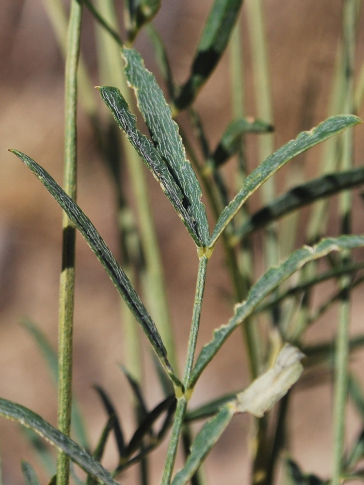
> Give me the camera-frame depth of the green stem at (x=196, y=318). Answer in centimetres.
6.1 cm
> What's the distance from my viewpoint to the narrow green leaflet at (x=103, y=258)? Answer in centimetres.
5.9 cm
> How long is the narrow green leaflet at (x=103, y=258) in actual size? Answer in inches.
0.8 in
